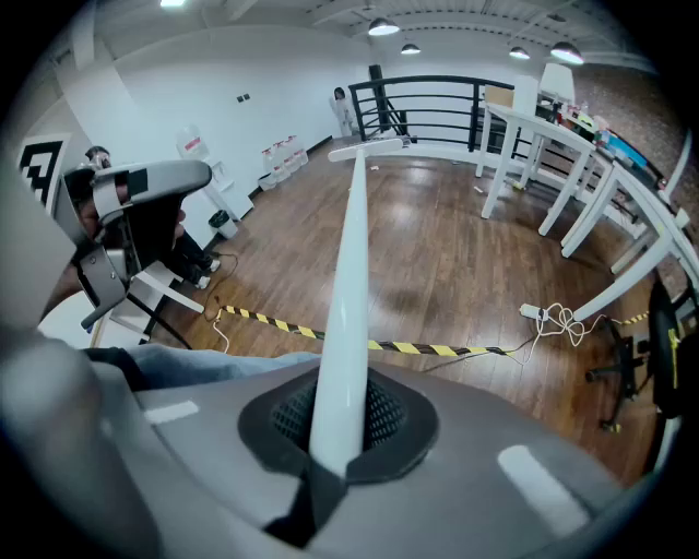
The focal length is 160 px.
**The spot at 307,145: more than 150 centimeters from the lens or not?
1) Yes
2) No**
1) Yes

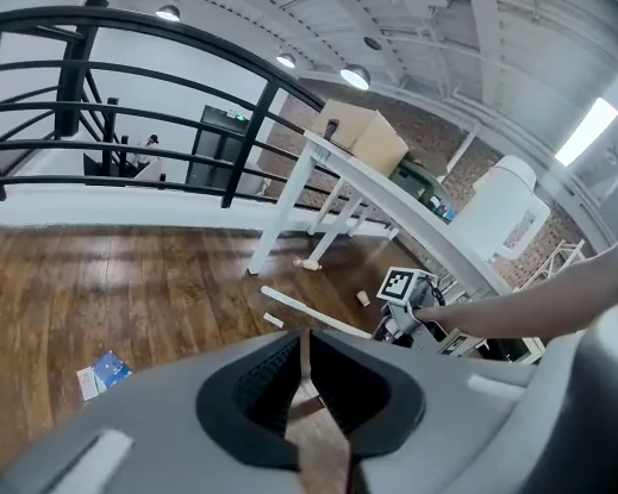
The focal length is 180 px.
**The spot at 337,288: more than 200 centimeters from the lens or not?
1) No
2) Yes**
1) No

